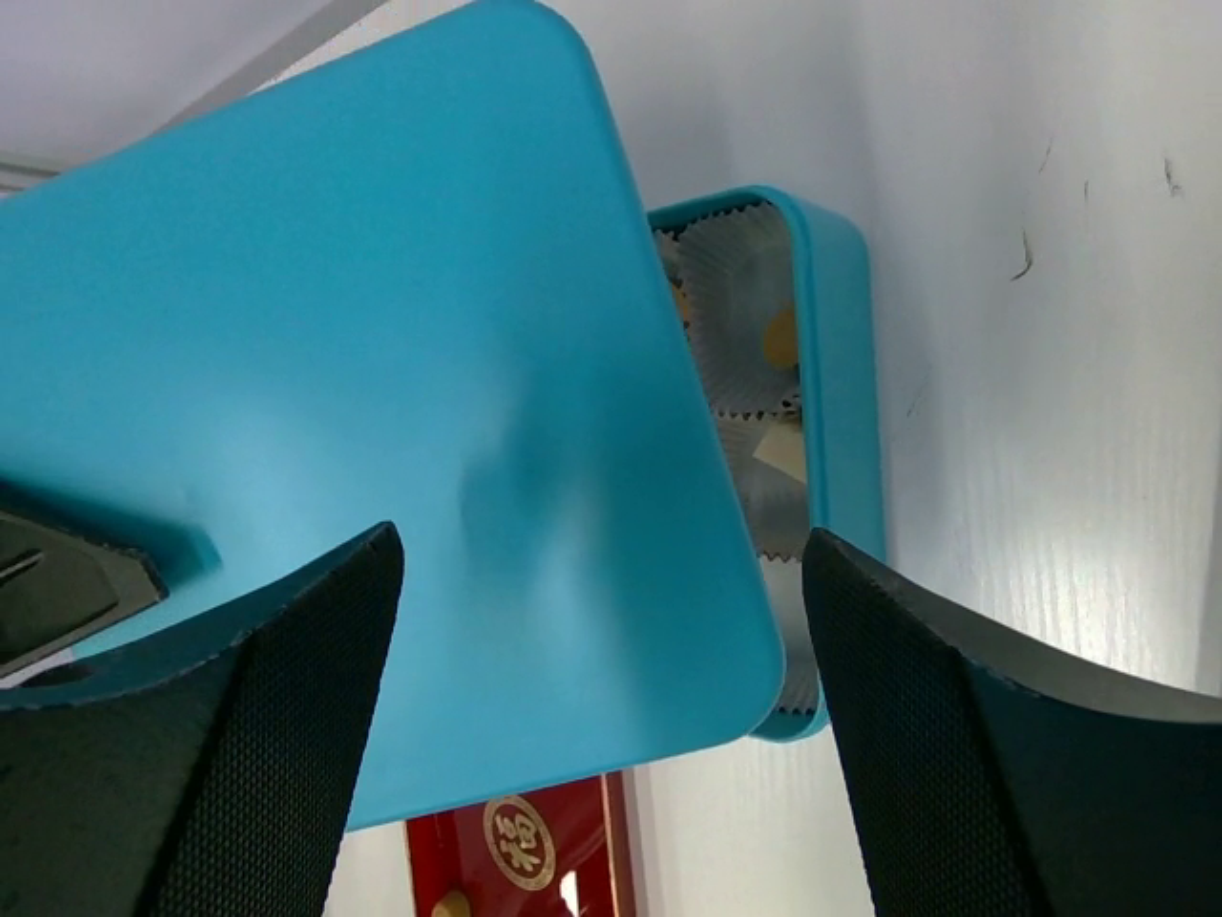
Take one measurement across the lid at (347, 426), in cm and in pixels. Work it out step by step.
True span ~ 17.8 cm
Edge pixels: (242, 101), (469, 800)
Apparent span = sqrt((469 - 242)**2 + (800 - 101)**2) = 735 px
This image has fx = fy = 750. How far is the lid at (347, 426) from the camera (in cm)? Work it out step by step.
Depth = focal length * true span / apparent span = 750 * 17.8 / 735 = 18.2 cm
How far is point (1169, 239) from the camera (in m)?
0.217
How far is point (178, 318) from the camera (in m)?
0.178
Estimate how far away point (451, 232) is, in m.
0.167
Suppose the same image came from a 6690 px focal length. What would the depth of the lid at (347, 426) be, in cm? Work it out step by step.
Depth = focal length * true span / apparent span = 6690 * 17.8 / 735 = 162.0 cm
